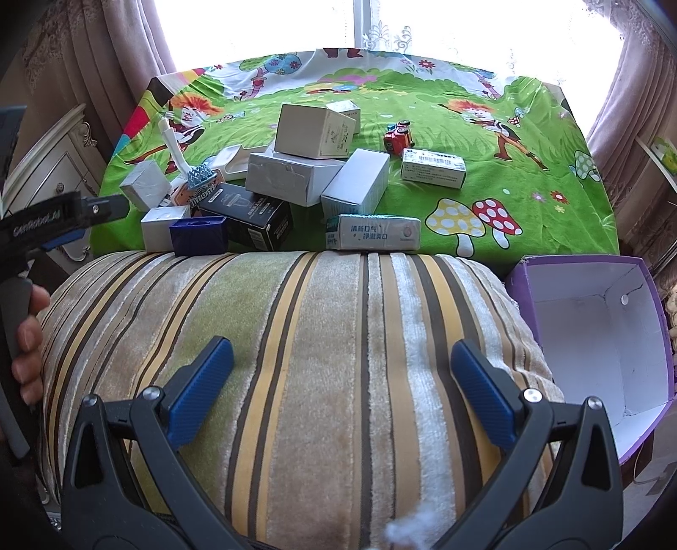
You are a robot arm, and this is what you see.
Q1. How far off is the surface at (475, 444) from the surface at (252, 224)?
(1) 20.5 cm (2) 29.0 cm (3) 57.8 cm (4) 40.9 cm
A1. 1

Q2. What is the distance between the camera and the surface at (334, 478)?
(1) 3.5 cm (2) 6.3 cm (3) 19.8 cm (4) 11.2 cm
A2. 2

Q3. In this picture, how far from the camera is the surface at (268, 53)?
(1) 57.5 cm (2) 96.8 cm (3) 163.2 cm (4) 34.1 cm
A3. 1

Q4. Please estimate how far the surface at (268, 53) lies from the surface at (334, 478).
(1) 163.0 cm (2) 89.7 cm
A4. 2

